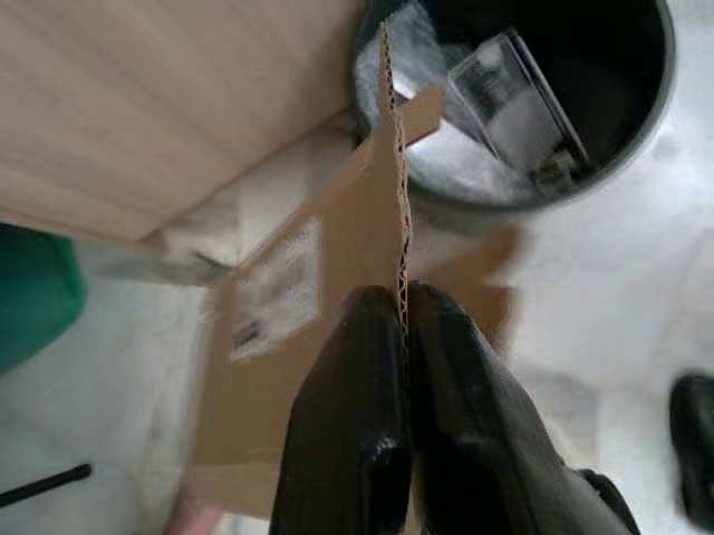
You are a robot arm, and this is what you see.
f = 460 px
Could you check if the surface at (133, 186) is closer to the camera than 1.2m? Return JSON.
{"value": true}
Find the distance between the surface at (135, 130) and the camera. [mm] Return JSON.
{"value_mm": 472}
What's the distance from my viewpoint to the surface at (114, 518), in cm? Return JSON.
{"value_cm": 80.9}
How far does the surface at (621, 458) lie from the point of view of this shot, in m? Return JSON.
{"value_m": 0.577}
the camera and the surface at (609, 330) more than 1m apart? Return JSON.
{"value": false}
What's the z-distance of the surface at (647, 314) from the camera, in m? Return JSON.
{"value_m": 0.605}
